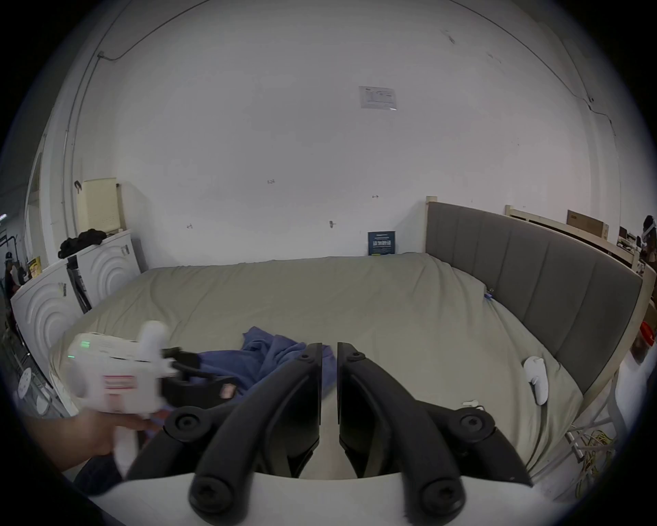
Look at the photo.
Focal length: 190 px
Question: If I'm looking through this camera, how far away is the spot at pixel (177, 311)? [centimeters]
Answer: 59.4cm.

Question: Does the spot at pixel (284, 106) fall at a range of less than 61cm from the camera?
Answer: No.

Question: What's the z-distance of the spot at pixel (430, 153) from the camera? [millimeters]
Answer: 996mm.

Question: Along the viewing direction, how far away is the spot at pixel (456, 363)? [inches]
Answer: 13.9in.

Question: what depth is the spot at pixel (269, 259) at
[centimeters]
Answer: 121.8cm.

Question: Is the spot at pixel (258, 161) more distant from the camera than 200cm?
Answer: No.

